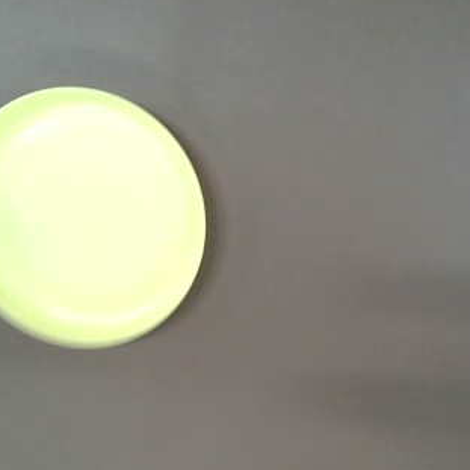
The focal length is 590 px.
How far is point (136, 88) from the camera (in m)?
0.416
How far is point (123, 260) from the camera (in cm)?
44.0
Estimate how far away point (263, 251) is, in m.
0.438
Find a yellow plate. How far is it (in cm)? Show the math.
Pixel: (79, 209)
Opposite edges: (77, 88), (77, 346)
Size in the image = 346 - 88 = 258 px
Physical size ~ 18.8 cm
Depth = focal length * physical size / size in the image = 590 * 18.8 / 258 = 43.0 cm
